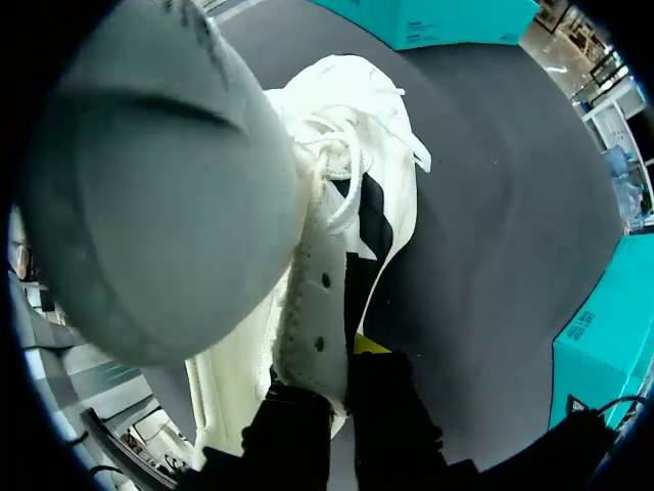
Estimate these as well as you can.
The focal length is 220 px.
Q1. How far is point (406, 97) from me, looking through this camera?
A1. Close to 0.178 metres.

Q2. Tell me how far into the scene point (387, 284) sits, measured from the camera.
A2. 0.179 metres from the camera.

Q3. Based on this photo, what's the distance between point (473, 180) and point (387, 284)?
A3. It comes to 0.129 metres.

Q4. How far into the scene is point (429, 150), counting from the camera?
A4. Estimated at 0.174 metres.

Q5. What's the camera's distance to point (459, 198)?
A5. Close to 0.171 metres.

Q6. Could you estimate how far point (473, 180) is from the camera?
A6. Approximately 0.169 metres.

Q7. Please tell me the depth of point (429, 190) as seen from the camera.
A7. Depth: 0.175 metres.

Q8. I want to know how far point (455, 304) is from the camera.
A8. 0.170 metres, roughly.

